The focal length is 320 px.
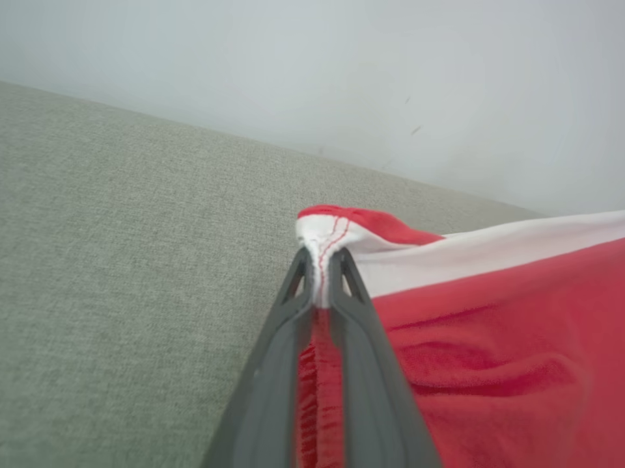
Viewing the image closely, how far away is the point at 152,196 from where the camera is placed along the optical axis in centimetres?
18.5

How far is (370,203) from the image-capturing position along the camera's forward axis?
260 mm

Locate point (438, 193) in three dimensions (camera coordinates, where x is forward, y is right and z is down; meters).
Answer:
(0.330, 0.133, -0.043)

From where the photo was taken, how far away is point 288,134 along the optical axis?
429 millimetres

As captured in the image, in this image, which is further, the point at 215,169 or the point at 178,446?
the point at 215,169

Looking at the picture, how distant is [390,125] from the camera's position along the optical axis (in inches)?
16.85

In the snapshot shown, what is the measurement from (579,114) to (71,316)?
59.4cm

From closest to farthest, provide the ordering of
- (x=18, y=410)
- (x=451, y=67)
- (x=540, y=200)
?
(x=18, y=410), (x=451, y=67), (x=540, y=200)

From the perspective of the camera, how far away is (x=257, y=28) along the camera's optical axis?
0.346 metres

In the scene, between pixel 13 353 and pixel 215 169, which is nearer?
pixel 13 353

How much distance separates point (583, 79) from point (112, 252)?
55.1cm

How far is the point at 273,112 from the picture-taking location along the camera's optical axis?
409 mm

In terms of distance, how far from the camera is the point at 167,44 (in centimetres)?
35.1

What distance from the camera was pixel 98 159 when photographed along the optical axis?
0.643ft

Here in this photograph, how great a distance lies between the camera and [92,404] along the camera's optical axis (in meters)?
0.105

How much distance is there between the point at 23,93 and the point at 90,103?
44 mm

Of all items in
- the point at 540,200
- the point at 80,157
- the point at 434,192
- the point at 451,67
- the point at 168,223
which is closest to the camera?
the point at 168,223

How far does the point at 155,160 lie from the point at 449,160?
1.332 feet

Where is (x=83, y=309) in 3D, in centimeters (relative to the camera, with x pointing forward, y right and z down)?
(12.7, -9.4, 3.1)

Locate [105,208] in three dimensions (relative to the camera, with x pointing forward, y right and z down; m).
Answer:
(0.168, -0.110, -0.014)

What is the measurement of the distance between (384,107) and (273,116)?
0.471 ft

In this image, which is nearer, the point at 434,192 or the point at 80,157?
the point at 80,157

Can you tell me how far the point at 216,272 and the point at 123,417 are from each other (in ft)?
0.238
